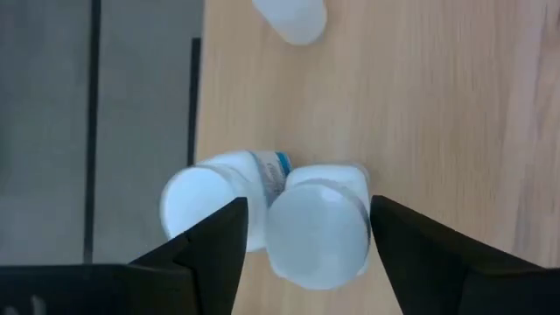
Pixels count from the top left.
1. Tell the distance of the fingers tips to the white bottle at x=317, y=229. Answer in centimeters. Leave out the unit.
1.5
